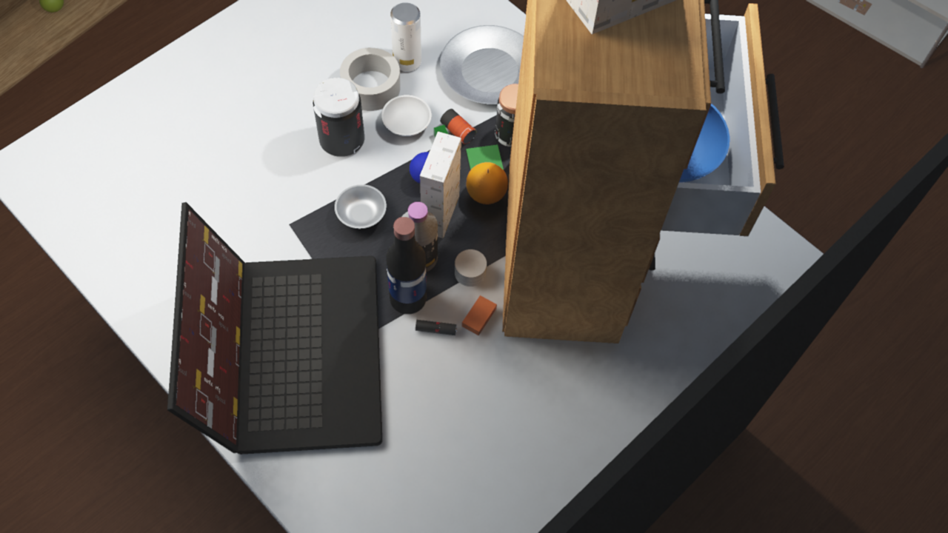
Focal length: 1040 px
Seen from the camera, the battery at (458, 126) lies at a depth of one hundred eighty-two centimetres.
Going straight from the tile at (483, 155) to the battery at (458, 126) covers seven centimetres.
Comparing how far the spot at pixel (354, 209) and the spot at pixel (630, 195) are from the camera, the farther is the spot at pixel (354, 209).
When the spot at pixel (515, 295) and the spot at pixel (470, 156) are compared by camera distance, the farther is the spot at pixel (470, 156).
